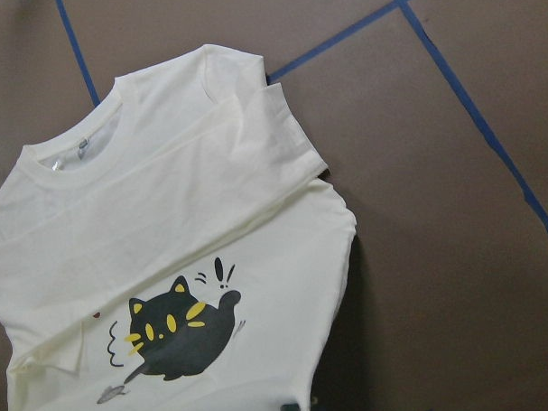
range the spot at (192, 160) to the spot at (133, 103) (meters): 0.125
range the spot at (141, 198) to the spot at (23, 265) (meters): 0.190
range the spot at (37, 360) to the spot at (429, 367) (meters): 0.462
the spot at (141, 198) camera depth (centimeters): 51.9
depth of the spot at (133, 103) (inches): 21.7
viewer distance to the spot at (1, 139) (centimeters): 60.3
